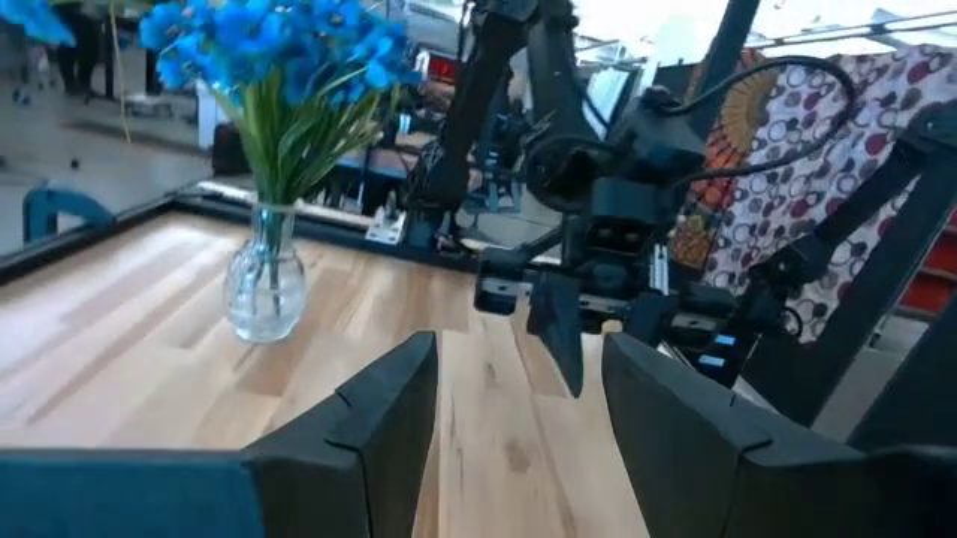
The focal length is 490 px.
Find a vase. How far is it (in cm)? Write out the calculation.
Pixel: (263, 290)
Edge pixels: (228, 274), (304, 274)
Size in the image = 304 - 228 = 76 px
Actual size ≈ 6.4 cm
Depth = focal length * actual size / size in the image = 490 * 6.4 / 76 = 41.3 cm
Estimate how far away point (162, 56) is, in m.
0.279
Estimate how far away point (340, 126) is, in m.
0.401
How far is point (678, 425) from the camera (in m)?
0.074
